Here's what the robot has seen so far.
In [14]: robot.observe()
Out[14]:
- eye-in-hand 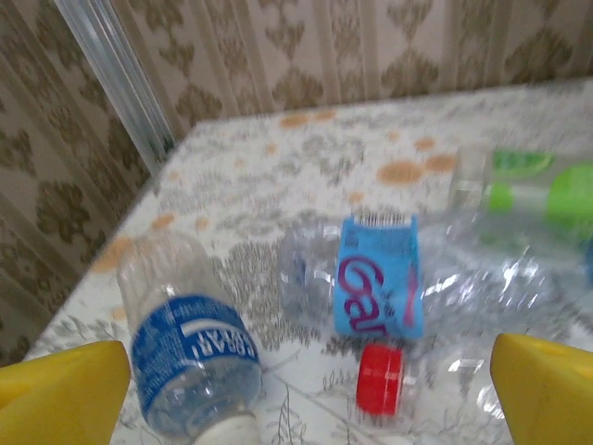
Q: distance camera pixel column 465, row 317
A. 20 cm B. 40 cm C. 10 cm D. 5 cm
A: A. 20 cm
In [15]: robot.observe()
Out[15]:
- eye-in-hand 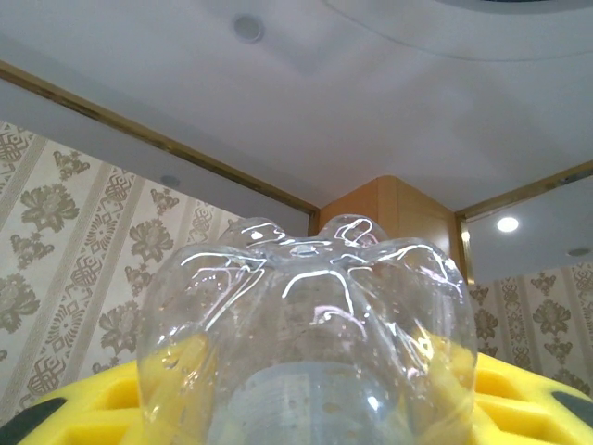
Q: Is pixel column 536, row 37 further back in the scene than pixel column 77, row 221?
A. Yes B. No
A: A. Yes
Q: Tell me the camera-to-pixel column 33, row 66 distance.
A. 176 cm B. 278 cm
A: A. 176 cm
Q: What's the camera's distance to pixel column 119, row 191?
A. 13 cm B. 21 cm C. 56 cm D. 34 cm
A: C. 56 cm
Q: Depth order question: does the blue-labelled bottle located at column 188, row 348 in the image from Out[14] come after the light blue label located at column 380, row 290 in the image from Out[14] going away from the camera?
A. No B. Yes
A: A. No
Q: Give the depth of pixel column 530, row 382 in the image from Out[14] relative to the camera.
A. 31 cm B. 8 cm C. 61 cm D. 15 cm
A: B. 8 cm
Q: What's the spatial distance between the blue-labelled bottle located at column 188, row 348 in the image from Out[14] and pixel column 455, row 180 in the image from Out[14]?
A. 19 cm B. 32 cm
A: A. 19 cm
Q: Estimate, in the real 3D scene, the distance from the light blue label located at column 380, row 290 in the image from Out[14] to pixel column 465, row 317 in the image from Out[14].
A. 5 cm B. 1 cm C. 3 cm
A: A. 5 cm
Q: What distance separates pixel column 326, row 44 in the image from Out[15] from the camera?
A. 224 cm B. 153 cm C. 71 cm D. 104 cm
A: B. 153 cm
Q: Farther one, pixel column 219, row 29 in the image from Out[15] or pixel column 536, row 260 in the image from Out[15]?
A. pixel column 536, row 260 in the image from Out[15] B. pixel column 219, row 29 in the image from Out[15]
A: A. pixel column 536, row 260 in the image from Out[15]
